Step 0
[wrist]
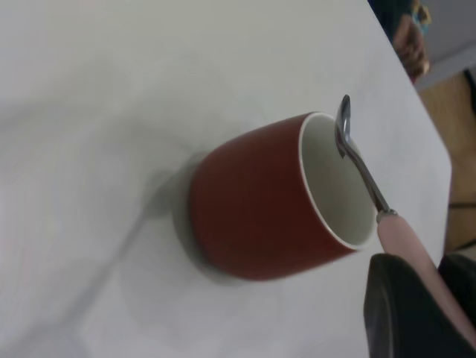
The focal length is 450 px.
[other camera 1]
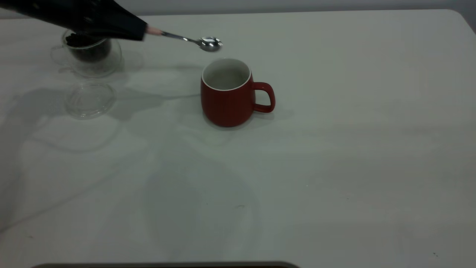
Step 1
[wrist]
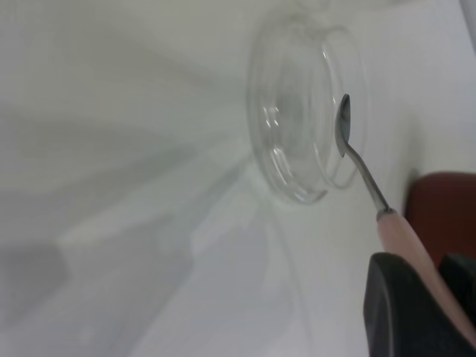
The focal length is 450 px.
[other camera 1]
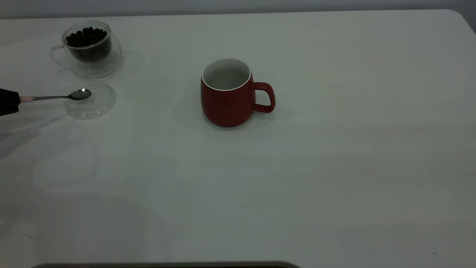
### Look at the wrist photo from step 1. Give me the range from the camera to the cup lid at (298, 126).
23.3 centimeters.

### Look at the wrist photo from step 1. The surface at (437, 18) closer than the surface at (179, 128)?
No.

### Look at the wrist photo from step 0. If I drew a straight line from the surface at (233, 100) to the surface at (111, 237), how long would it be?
15.9 centimeters.

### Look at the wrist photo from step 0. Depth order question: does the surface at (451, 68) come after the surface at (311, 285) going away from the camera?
Yes.

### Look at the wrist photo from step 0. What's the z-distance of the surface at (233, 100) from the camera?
35.1 centimeters.

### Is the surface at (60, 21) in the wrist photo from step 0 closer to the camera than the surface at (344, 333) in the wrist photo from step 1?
Yes.

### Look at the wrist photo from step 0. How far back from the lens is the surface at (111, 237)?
23.5 centimeters.

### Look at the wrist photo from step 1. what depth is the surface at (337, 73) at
27.1 centimeters.

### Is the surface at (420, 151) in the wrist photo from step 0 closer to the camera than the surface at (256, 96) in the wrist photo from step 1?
No.

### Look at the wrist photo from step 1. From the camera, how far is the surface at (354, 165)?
29.8 centimeters.

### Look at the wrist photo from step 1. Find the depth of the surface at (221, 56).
18.1 centimeters.

